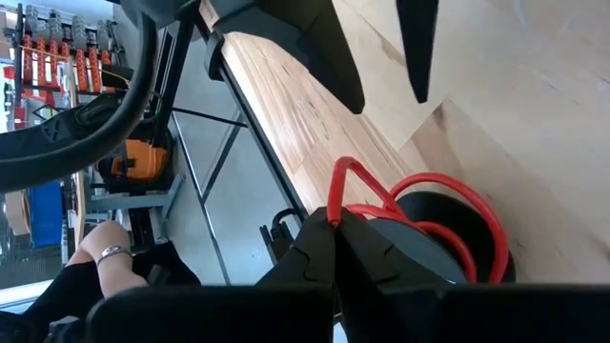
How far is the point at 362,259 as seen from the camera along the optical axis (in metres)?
0.071

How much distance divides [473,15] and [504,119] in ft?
0.185

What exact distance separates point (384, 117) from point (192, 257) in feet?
9.016

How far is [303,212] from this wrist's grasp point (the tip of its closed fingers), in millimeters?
161

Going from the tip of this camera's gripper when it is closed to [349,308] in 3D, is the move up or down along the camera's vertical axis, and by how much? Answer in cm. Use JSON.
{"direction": "down", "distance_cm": 1.9}

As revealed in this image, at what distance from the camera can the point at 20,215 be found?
2.567 m

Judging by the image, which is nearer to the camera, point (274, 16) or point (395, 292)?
point (395, 292)

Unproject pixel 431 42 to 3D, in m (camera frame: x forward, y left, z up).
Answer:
(0.119, -0.049, 0.049)

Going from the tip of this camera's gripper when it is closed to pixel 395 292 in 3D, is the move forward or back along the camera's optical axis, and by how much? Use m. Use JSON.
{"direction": "back", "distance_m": 0.053}

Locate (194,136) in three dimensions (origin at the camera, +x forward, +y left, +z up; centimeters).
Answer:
(253.0, 89.1, 26.8)

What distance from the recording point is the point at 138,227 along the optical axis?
303.9cm

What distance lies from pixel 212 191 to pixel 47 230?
1.528 meters

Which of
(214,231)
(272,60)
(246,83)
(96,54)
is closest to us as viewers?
(272,60)

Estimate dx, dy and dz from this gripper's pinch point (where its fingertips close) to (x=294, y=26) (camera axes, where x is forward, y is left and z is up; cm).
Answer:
(1.5, 1.4, 7.6)

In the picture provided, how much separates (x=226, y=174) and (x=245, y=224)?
1.301 ft

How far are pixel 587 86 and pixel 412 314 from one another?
5.31 inches

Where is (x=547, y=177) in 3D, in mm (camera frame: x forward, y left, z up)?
(134, -107, -4)

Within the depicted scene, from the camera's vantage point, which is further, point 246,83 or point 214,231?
point 214,231

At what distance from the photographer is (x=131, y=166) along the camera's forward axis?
2791 millimetres

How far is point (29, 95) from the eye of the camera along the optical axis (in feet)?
11.137

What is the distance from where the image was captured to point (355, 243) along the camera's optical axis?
0.257 ft

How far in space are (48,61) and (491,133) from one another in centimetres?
475.9

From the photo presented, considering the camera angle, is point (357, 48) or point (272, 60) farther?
point (272, 60)

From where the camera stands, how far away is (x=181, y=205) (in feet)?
9.312

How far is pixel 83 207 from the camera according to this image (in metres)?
2.298

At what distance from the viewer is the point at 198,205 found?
248.7 cm

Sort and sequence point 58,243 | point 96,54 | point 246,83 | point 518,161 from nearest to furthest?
point 518,161, point 246,83, point 58,243, point 96,54
